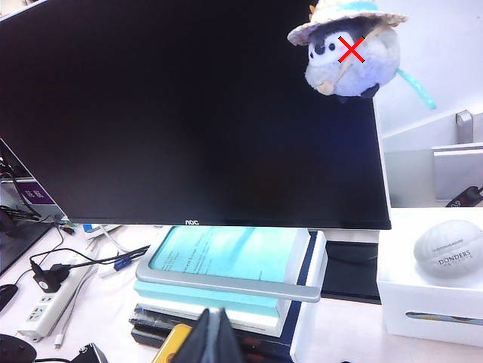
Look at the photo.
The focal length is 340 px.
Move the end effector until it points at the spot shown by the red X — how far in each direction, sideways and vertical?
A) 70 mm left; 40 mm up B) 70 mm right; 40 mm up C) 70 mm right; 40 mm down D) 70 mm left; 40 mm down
B
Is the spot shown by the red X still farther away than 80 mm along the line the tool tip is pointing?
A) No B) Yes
B
